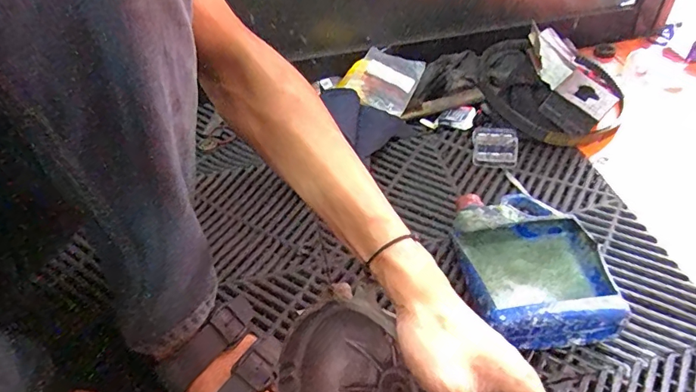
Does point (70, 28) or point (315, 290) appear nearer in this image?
point (70, 28)

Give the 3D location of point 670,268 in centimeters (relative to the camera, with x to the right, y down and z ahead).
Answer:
(37.8, 8.5, 55.2)

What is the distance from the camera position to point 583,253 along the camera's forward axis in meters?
0.54

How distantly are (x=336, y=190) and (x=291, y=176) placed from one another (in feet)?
0.16

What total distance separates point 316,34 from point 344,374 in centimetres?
64.6

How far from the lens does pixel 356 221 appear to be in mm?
345

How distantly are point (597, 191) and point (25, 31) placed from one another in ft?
2.14

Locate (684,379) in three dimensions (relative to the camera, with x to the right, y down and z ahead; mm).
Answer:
(336, 183, 468)

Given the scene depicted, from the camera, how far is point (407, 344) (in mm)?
304

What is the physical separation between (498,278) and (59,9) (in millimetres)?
487

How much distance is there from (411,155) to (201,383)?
1.456ft

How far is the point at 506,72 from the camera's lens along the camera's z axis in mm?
819

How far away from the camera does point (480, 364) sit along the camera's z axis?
0.952 ft

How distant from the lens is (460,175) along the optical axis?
689 mm

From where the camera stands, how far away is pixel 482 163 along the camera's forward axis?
0.71 m

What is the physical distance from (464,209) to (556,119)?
28.9cm

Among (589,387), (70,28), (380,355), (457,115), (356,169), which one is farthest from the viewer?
(457,115)

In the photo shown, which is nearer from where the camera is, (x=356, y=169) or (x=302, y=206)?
(x=356, y=169)

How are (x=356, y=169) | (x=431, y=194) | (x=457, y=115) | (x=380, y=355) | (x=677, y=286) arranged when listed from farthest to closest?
(x=457, y=115)
(x=431, y=194)
(x=677, y=286)
(x=380, y=355)
(x=356, y=169)

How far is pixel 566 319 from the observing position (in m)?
0.46

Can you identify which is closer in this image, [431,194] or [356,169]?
[356,169]

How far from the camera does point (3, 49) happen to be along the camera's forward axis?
252mm

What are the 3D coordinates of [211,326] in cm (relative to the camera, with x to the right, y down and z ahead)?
(-13.2, 12.6, 45.5)
